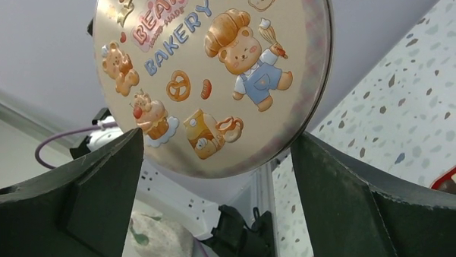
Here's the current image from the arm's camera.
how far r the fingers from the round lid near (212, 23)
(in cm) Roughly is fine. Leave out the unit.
6

